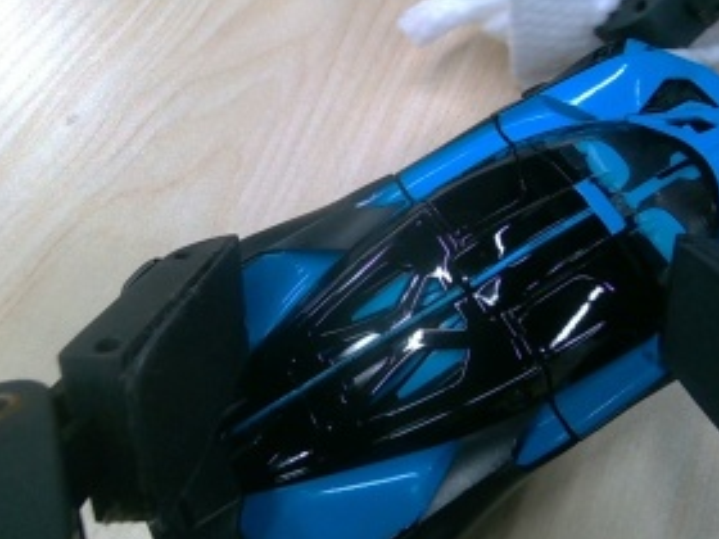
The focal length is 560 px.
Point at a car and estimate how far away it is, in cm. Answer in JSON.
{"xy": [455, 299], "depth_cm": 9.5}
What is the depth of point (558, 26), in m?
0.137
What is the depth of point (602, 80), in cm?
12.4
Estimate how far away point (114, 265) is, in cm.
13.4
